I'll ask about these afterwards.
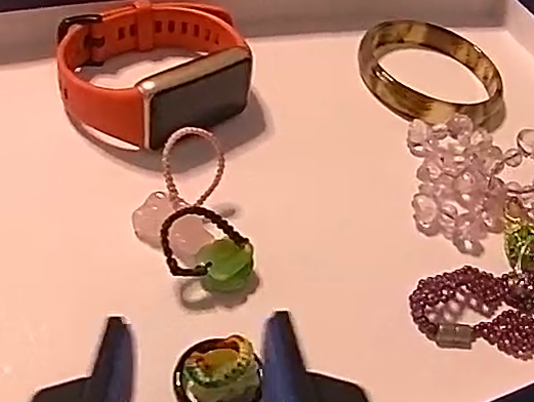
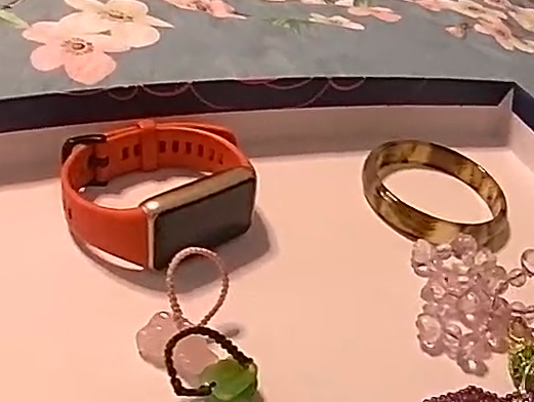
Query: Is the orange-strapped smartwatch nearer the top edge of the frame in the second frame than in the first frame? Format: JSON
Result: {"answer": "no"}
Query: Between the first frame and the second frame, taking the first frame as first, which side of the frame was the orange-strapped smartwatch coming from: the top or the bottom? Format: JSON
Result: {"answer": "the top"}
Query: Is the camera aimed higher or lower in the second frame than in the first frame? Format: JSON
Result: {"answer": "higher"}
